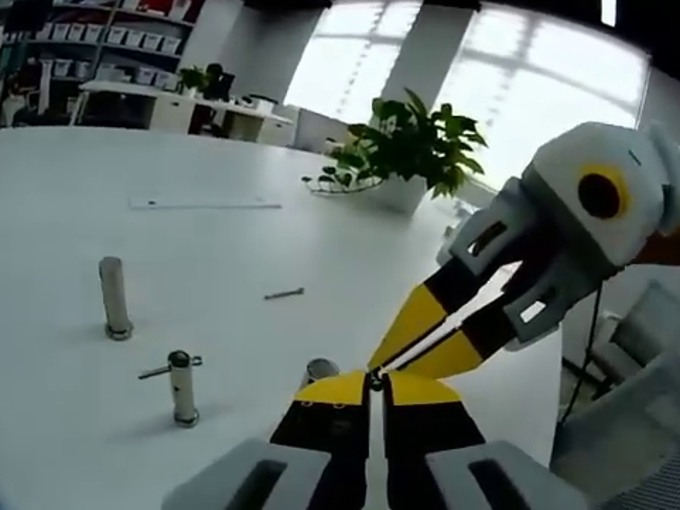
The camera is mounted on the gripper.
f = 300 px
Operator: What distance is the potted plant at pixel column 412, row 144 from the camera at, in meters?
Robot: 0.769 m from the camera.
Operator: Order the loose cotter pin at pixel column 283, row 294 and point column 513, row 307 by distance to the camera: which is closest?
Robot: That would be point column 513, row 307.
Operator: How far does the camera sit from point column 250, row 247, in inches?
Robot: 15.4 in, roughly.
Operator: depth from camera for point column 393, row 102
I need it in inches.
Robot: The depth is 30.7 in.
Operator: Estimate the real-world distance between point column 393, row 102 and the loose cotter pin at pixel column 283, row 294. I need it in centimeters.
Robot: About 69.9 cm, straight-line.
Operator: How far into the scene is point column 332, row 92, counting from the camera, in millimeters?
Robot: About 3470 mm from the camera.
